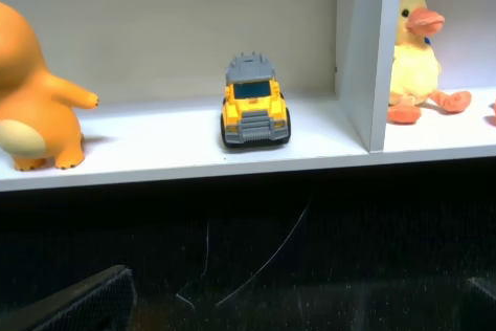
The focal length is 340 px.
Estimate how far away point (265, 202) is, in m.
0.41
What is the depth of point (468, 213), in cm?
37.0
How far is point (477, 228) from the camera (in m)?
0.35
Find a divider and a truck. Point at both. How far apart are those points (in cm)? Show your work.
Divider: at (362, 72), depth ≈ 30.6 cm
Truck: at (254, 102), depth ≈ 30.7 cm
Offset in the image plane ≈ 10.1 cm
Depth offset = 30.7 − 30.6 = 0.1 cm
Distance = √(offset in the image plane² + depth offset²) = √(10.1² + 0.1²) = 10.1 cm
